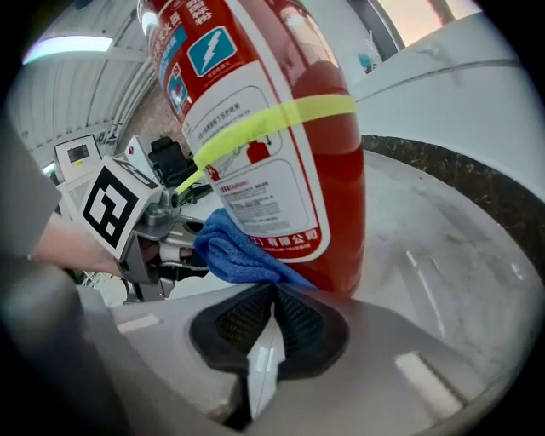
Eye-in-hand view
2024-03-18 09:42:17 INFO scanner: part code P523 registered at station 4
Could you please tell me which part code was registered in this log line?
P523

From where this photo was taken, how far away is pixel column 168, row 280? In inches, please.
4.6

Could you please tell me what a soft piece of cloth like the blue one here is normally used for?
It is normally used for wiping or drying surfaces.

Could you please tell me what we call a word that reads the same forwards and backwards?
A palindrome

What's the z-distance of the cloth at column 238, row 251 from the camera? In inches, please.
3.6

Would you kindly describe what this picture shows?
A wide-angle view from a gripper shows a large red cylinder with printed labels and a yellow band, next to a blue cloth on a pale surface, with a black-and-white marker cube in the background.

